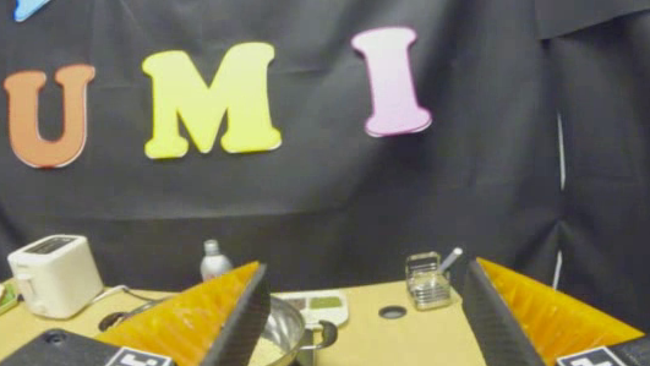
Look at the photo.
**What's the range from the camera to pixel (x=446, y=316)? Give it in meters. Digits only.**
0.670

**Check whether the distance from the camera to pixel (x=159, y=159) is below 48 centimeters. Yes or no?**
No

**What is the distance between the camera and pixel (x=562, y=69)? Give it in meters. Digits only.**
0.832

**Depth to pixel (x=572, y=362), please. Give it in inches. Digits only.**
2.9

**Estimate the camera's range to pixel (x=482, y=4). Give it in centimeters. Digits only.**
89.4

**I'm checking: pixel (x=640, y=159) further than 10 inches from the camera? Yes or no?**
Yes

